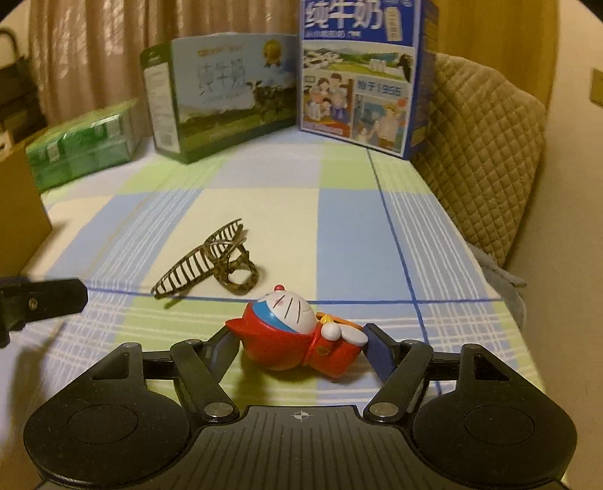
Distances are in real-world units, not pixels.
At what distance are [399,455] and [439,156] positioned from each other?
0.580m

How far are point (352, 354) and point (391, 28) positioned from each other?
0.435 m

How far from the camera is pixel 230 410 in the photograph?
58 mm

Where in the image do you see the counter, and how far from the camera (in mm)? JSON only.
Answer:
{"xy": [358, 234], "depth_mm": 267}

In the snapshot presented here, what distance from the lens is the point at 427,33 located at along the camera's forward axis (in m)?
0.282

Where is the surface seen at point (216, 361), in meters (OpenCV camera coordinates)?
(-0.032, 0.038, 0.100)

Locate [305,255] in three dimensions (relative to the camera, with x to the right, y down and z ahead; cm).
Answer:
(0.4, -0.5, 24.4)

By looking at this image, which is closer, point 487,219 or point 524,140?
point 524,140

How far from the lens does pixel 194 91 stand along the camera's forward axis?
0.342 metres

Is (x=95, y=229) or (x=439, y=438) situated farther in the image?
(x=95, y=229)

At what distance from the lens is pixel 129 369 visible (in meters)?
0.068

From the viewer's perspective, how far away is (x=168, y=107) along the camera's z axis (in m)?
0.350

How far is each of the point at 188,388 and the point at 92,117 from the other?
60.6cm

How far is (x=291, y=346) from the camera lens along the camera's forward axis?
0.393 feet

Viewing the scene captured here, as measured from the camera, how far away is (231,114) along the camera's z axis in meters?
0.418

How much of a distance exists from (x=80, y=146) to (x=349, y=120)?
0.486m

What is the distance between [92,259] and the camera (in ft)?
0.774

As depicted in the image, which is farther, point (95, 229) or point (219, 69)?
point (219, 69)
